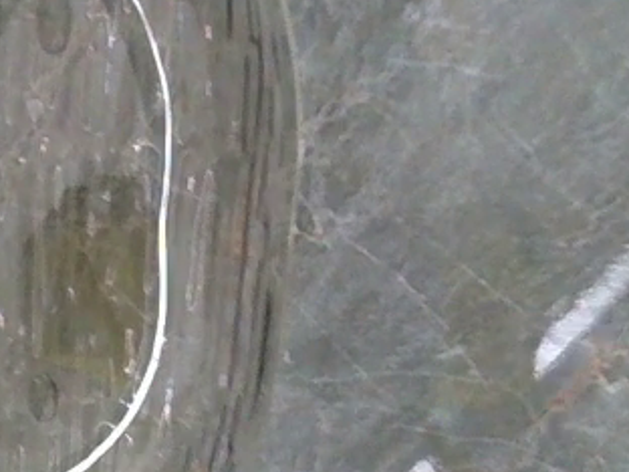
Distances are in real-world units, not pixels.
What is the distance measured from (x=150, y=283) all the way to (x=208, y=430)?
0.092ft

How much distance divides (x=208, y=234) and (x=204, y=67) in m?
0.026

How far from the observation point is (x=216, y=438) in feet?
0.440

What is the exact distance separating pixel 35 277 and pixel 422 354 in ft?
0.214

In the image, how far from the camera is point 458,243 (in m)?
0.127

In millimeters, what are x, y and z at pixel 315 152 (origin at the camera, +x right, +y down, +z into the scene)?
(0, -13, 124)

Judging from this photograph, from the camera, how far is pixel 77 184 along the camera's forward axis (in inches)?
4.88

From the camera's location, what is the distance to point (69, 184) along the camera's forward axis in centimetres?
12.4

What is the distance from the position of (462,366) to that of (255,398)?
0.113ft

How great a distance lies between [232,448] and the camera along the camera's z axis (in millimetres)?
134

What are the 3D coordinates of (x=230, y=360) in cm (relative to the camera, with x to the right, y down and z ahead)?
(-1.4, 2.1, 13.1)

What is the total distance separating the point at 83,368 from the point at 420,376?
5.7 centimetres

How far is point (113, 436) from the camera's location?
134mm

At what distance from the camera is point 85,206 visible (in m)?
0.125

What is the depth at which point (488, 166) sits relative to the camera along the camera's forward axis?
125mm

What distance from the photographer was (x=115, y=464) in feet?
0.443

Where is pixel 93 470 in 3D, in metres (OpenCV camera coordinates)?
(-0.040, 0.042, 0.135)

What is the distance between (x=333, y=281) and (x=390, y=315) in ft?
0.035
